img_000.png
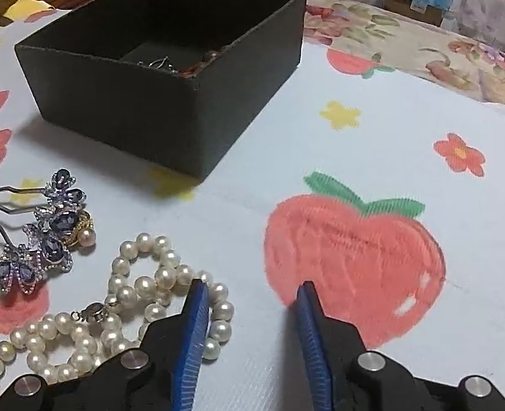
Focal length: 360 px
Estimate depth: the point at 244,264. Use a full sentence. The range from the camera to the point at 244,264 is 5.6 inches.
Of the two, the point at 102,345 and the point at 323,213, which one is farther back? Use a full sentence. Depth comparison of the point at 102,345 and the point at 323,213: the farther is the point at 323,213.
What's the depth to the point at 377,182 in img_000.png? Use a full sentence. The point at 377,182 in img_000.png lies at roughly 6.7 inches from the camera.
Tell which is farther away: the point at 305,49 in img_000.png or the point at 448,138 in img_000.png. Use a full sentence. Of the point at 305,49 in img_000.png and the point at 448,138 in img_000.png, the more distant from the viewpoint is the point at 305,49 in img_000.png.
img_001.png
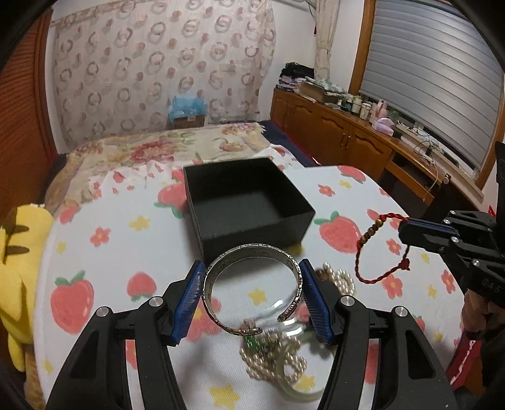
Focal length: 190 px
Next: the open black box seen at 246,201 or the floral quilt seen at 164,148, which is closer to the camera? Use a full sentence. Of the two, the open black box seen at 246,201 and the floral quilt seen at 164,148, the one nearest the camera is the open black box.
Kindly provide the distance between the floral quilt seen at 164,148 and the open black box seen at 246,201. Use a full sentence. The segment joining the floral quilt seen at 164,148 and the open black box seen at 246,201 has a length of 36.1 inches.
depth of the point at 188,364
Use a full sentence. The distance between the lens and the point at 188,364 is 5.1 inches.
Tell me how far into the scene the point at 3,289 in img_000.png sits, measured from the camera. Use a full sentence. Looking through the camera, the point at 3,289 in img_000.png is about 4.7 inches away.
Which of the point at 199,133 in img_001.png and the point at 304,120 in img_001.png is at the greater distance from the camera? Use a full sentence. Between the point at 199,133 in img_001.png and the point at 304,120 in img_001.png, the greater distance from the camera belongs to the point at 304,120 in img_001.png.
